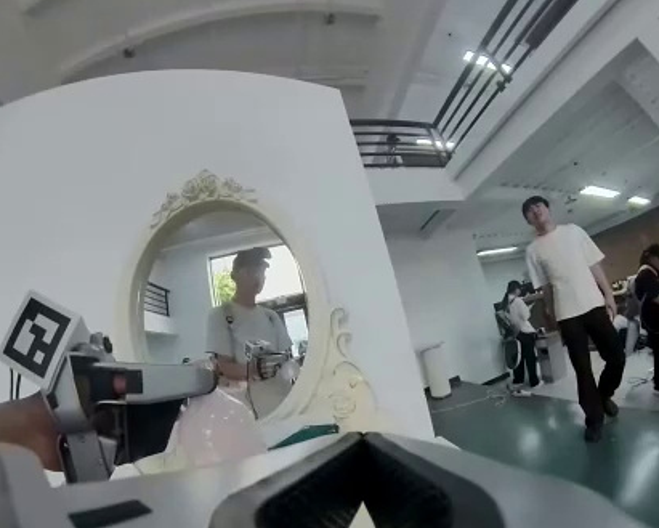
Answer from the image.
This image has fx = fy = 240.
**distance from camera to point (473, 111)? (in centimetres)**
234.8 centimetres

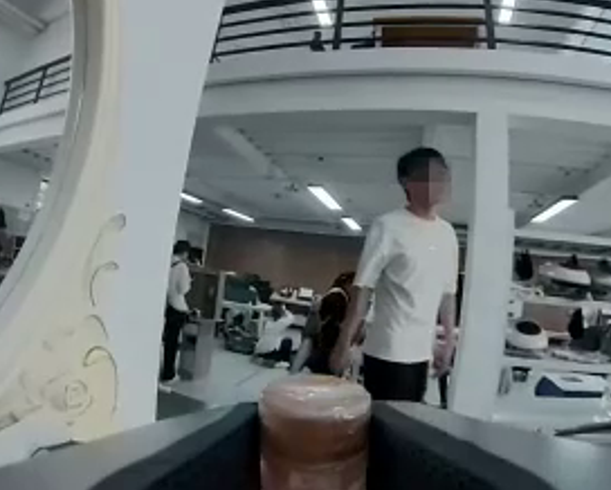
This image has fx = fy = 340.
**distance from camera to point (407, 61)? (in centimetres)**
208.5 centimetres

